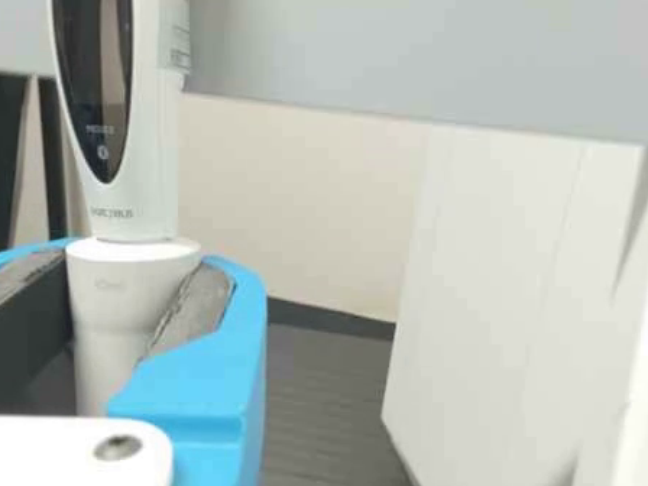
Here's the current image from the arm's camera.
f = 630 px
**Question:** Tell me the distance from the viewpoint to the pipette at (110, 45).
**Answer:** Along the camera's viewing axis, the pipette at (110, 45) is 4.7 in out.

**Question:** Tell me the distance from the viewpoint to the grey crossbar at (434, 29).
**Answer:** Along the camera's viewing axis, the grey crossbar at (434, 29) is 6.8 in out.

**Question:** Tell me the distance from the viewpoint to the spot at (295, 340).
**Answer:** Along the camera's viewing axis, the spot at (295, 340) is 28.3 in out.

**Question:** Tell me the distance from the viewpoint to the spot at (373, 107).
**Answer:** Along the camera's viewing axis, the spot at (373, 107) is 7.1 in out.

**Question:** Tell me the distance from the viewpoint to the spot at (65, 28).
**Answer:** Along the camera's viewing axis, the spot at (65, 28) is 4.7 in out.

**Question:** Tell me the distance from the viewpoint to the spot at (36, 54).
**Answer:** Along the camera's viewing axis, the spot at (36, 54) is 7.8 in out.

